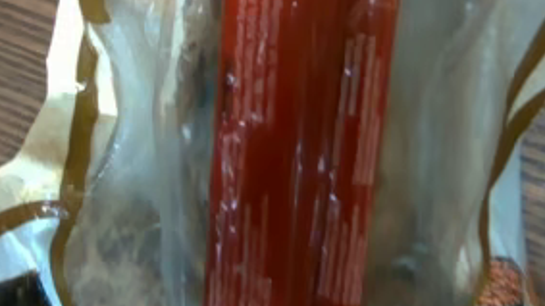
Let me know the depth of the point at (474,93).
Approx. 10.8 centimetres
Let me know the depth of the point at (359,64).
Approx. 9.6 centimetres
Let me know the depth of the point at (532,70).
Approx. 11.3 centimetres
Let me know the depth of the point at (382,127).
Approx. 9.8 centimetres
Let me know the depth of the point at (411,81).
Approx. 10.8 centimetres
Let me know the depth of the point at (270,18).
Approx. 9.7 centimetres
